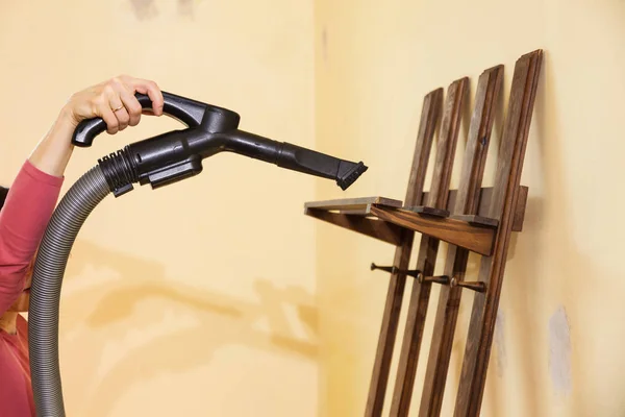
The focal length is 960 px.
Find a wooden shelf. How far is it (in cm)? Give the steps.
Pixel: (417, 220)
Edge pixels: (304, 212), (521, 226)
Span in the image = √((521 - 304)² + (226 - 212)²) = 217 px
True span ≈ 31.9 cm
Distance = focal length × true span / span in the image = 960 × 31.9 / 217 = 141.1 cm
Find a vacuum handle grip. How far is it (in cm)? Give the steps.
Pixel: (169, 108)
Edge pixels: (73, 135), (204, 103)
Span in the image = √((204 - 73)² + (135 - 103)²) = 135 px
True span ≈ 17.7 cm
Distance = focal length × true span / span in the image = 960 × 17.7 / 135 = 125.9 cm
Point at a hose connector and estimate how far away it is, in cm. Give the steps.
Pixel: (119, 171)
Edge pixels: (114, 152), (125, 193)
Span in the image = √((125 - 114)² + (193 - 152)²) = 42 px
True span ≈ 5.4 cm
Distance = focal length × true span / span in the image = 960 × 5.4 / 42 = 123.4 cm
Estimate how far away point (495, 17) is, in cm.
152.0
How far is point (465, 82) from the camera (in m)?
1.599
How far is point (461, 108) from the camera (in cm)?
160.7
